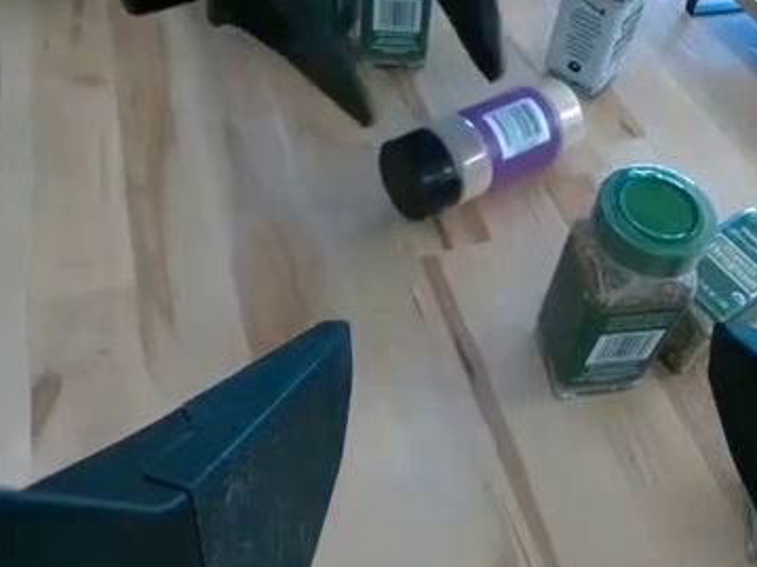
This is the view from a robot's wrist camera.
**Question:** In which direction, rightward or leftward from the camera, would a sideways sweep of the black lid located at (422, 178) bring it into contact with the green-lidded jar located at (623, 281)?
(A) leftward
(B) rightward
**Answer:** (B)

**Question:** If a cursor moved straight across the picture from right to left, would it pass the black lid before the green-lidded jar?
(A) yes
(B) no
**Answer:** (B)

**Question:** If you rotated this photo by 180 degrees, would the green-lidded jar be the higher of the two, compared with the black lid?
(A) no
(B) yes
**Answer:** (B)

